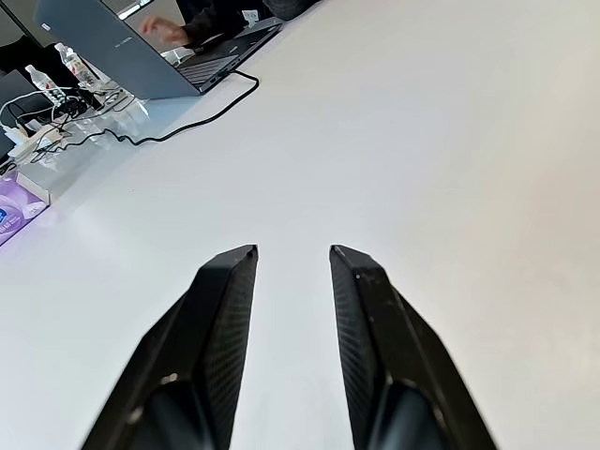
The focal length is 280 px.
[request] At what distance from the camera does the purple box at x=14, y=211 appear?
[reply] About 45 cm.
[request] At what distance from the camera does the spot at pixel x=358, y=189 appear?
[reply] About 21 cm.
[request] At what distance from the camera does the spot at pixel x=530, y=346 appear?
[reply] About 11 cm.
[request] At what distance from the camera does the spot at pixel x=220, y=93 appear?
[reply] About 51 cm.
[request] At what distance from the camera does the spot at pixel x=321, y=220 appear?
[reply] About 21 cm.
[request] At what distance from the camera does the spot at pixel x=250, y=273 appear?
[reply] About 9 cm.
